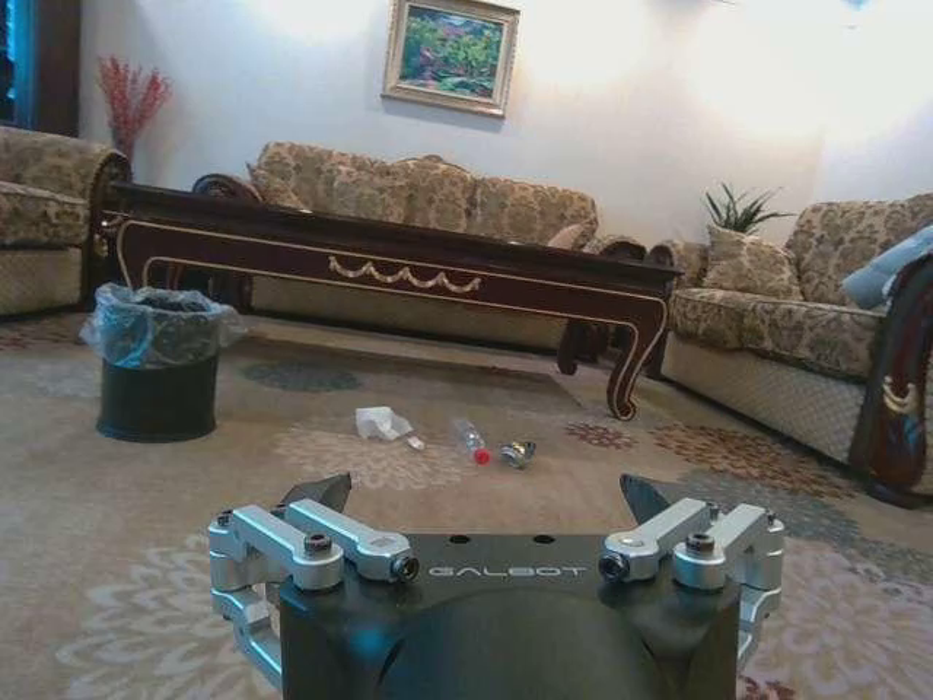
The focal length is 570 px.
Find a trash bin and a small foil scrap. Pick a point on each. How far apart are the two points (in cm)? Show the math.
Trash bin: at (156, 339), depth ≈ 107.3 cm
Small foil scrap: at (516, 452), depth ≈ 126.8 cm
Offset across the image ≈ 74.1 cm
Depth offset = 126.8 - 107.3 = 19.5 cm
Straight-line distance = √(offset across the image² + depth offset²) = √(74.1² + 19.5²) = 76.6 cm
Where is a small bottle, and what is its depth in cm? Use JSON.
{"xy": [468, 438], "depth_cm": 131.6}
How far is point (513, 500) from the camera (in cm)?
109.4
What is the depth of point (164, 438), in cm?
112.4
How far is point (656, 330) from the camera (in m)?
1.80
